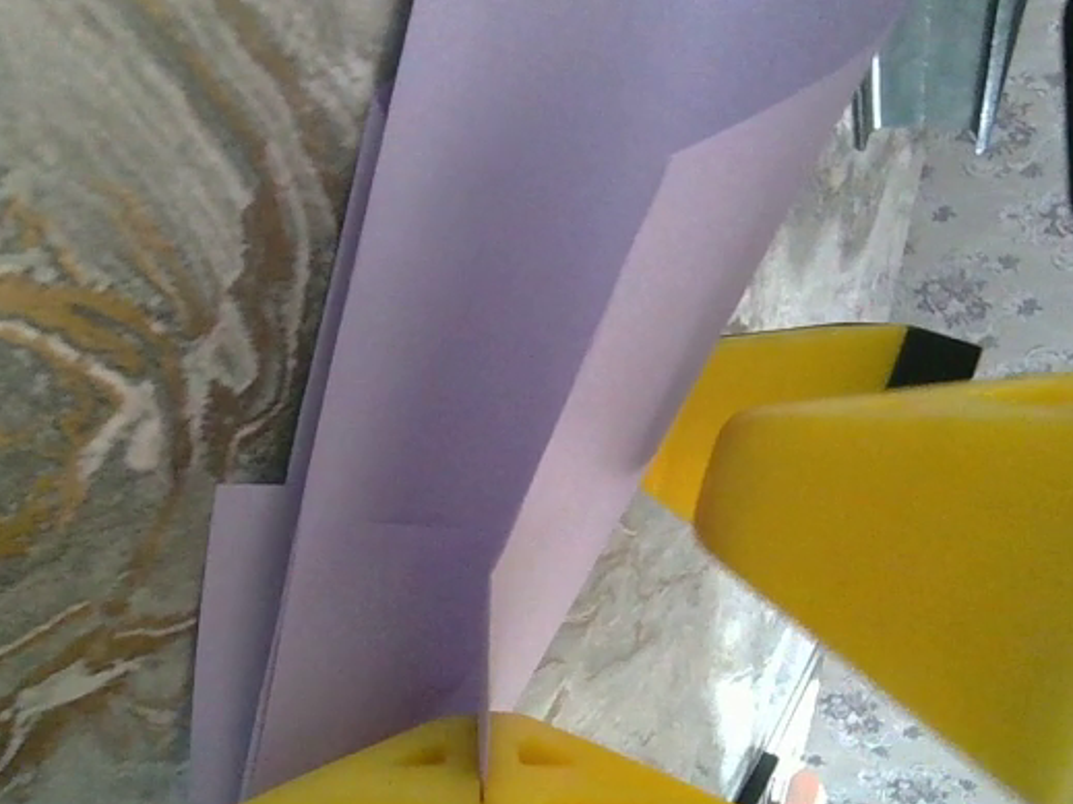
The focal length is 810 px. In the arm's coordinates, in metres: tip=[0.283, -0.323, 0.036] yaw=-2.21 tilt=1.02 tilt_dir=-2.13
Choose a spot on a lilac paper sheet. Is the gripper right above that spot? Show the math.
Lilac paper sheet: pixel (608, 129)
Going straight down, the gripper lands at: (379, 718)
Error right in the picture ≈ 0.036 m
Error up in the picture ≈ 0.068 m
Picture right, in the arm's axes = (cos(yaw), sin(yaw)) = (cos(-2.21), sin(-2.21)) = (-0.597, -0.803)
Picture up, in the arm's axes = (-sin(yaw), cos(yaw)) = (0.803, -0.597)
Move = error right * picture right + error up * picture up = 0.036 * (-0.597, -0.803) + 0.068 * (0.803, -0.597) = (0.033, -0.070) m
Goal = tip + move = (0.283, -0.323) + (0.033, -0.070) = (0.316, -0.393) m
Length of the move = sqrt(0.033^2 + (-0.070)^2) = 0.077 m
Lined up (within 0.02 m)? 0.077 >= 0.02, so no
